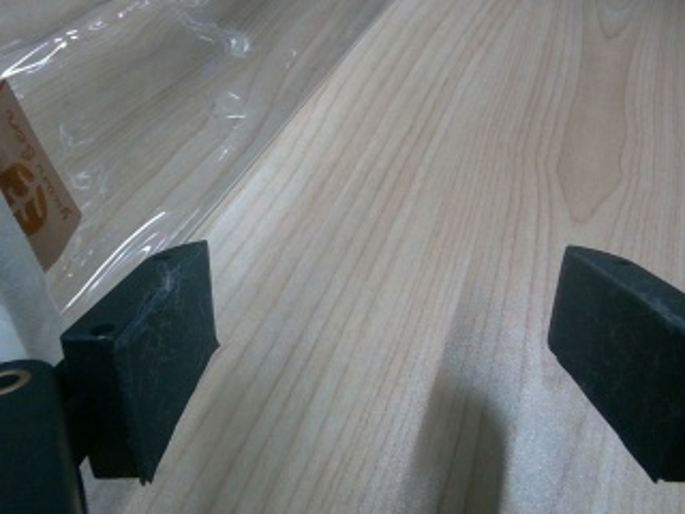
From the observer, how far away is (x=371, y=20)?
208mm

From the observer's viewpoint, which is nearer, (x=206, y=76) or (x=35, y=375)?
(x=35, y=375)

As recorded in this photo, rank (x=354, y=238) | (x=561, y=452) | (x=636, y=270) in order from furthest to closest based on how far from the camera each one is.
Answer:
(x=354, y=238), (x=561, y=452), (x=636, y=270)

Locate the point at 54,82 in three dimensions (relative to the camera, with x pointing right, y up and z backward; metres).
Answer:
(-0.103, 0.063, -0.164)

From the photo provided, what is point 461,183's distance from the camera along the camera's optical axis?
155mm

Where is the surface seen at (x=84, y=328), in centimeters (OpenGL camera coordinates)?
(-3.5, -1.0, -6.2)

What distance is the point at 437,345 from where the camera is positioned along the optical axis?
12.1cm

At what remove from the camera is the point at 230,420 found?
4.13 inches

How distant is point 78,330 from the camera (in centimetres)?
6.1

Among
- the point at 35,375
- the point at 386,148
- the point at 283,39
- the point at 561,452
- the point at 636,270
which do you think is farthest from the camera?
the point at 283,39

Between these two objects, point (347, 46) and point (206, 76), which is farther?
point (347, 46)

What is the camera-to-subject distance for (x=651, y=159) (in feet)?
0.56

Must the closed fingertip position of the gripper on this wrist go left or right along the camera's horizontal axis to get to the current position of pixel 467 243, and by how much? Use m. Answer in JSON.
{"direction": "right", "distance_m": 0.028}

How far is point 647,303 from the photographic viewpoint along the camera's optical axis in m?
0.07

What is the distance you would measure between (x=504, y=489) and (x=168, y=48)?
188 mm

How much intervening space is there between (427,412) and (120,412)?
0.07 meters

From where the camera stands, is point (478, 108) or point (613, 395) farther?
point (478, 108)

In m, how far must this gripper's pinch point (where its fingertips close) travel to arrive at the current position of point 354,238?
0.03

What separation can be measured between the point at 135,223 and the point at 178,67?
76mm

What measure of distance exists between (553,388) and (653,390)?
49mm

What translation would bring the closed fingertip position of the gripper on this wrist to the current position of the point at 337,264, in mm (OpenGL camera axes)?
(-11, 4, -19)

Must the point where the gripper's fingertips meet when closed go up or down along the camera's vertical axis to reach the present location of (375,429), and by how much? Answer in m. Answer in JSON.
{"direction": "down", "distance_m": 0.033}

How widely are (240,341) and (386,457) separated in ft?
0.14

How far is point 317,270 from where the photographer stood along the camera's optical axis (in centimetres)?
13.0

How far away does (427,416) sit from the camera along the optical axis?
0.360 ft

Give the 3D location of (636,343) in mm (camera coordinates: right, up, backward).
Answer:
(47, -14, -73)
